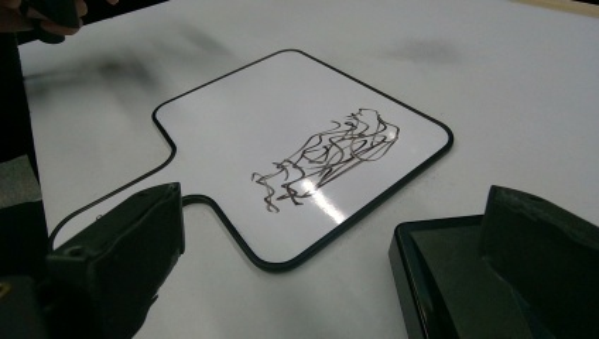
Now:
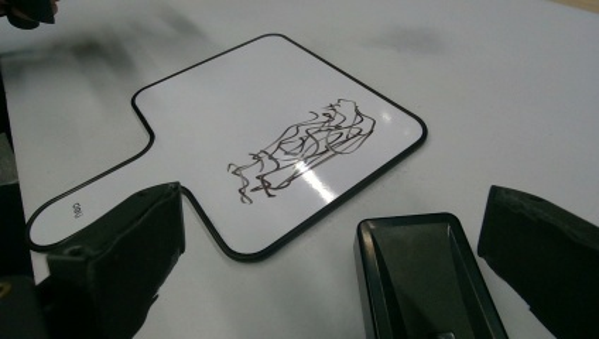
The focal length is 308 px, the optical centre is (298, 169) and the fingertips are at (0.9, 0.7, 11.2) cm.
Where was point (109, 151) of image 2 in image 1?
[131, 164]
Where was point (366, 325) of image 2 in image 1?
[410, 333]
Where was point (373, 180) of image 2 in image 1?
[402, 186]
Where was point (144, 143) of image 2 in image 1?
[166, 155]
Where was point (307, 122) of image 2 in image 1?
[330, 131]
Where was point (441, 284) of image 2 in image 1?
[492, 287]
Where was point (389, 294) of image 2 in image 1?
[436, 299]
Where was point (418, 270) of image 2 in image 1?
[466, 273]
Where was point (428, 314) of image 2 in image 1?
[481, 318]
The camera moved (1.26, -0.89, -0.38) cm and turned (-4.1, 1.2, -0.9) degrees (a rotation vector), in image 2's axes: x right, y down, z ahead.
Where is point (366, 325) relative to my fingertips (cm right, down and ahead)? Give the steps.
Match in image 1: (410, 333)
Lens distortion: small
With the camera's turn undone = (410, 333) rotated by (4.1, -1.2, 0.9) degrees = (397, 306)
Shift in x = 397 - 366 = 31 px
Pixels from centre = 397 - 298 = 99 px
Depth = (focal length · move right - pixels from centre · move ahead) / shift = (308 · 1.26 - 99 · (-0.38)) / 31 = (388.08 - (-37.62)) / 31 = 425.7 / 31 = 13.7 cm
Right of the camera = (x - centre x) · depth / focal length = (366 - 298) · 13.7 / 308 = 3.0 cm
Down from the camera = (y - centre y) · depth / focal length = (325 - 169) · 13.7 / 308 = 6.9 cm
Offset = (right, down, depth) - fingertips = (3.0, 6.9, 13.7) - (0.9, 0.7, 11.2) = (2.1, 6.2, 2.5) cm
Between the fingers? no
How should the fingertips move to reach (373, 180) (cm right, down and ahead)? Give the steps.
Match in image 1: (402, 186)
Lens distortion: small
With the camera's turn undone = (402, 186) rotated by (4.1, -1.2, 0.9) degrees = (395, 165)
Shift in x = 395 - 373 = 22 px
Pixels from centre = 395 - 298 = 97 px
Depth = (focal length · move right - pixels from centre · move ahead) / shift = (308 · 1.26 - 97 · (-0.38)) / 22 = (388.08 - (-36.86)) / 22 = 424.94 / 22 = 19.3 cm
Right of the camera = (x - centre x) · depth / focal length = (373 - 298) · 19.3 / 308 = 4.7 cm
Down from the camera = (y - centre y) · depth / focal length = (180 - 169) · 19.3 / 308 = 0.7 cm
Offset = (right, down, depth) - fingertips = (4.7, 0.7, 19.3) - (0.9, 0.7, 11.2) = (3.8, 0.0, 8.1) cm
Between the fingers? no
